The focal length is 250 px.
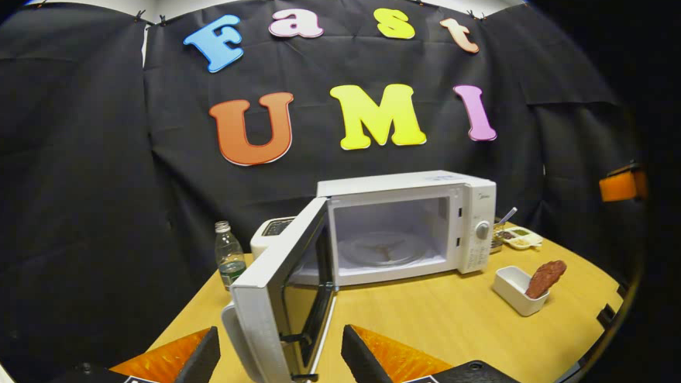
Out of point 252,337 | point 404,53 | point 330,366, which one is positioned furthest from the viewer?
point 404,53

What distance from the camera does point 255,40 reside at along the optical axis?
30.99 inches

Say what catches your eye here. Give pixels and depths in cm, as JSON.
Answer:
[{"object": "bottle", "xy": [229, 257], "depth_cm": 42.3}]

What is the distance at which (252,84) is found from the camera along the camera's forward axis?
802mm

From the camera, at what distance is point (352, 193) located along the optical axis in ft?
1.544

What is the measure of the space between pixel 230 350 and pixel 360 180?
554mm

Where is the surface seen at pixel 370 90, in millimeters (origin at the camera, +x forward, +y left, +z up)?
(889, -134, 444)

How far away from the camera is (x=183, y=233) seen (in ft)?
2.474

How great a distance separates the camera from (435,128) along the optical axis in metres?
0.925

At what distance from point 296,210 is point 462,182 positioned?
56.1cm

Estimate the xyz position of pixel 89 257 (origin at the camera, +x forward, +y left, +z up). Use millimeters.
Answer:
(400, 695, -189)

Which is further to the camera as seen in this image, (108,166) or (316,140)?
(316,140)

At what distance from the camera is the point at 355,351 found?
0.109 meters

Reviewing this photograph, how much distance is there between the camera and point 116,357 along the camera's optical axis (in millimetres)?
359

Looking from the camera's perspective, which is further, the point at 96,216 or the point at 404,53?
the point at 404,53

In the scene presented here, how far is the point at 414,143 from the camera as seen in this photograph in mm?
925

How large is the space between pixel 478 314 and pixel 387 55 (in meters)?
1.034

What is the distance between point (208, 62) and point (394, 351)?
3.536 feet
